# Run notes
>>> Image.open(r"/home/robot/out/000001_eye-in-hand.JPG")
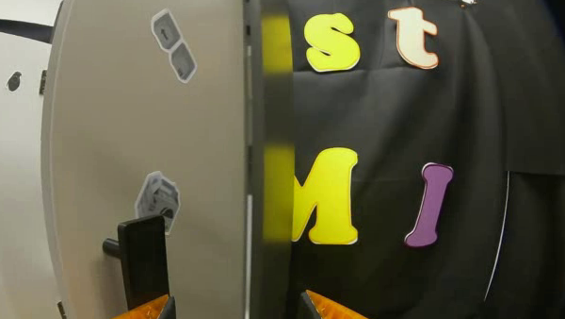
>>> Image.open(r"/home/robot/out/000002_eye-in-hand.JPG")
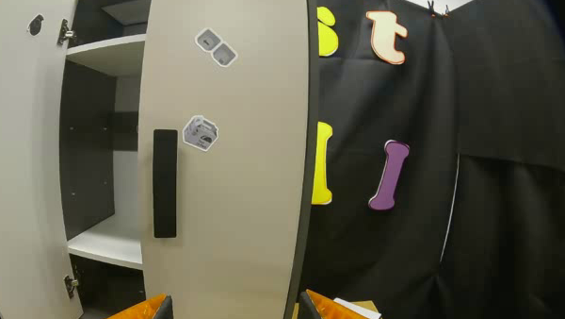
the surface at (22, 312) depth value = 10.5 in
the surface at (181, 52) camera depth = 15.5 in
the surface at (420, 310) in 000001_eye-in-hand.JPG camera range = 31.5 in
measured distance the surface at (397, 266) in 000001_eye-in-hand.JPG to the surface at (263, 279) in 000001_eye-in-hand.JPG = 26.0 in
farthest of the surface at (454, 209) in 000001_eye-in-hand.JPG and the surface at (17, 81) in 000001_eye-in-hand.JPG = the surface at (454, 209) in 000001_eye-in-hand.JPG
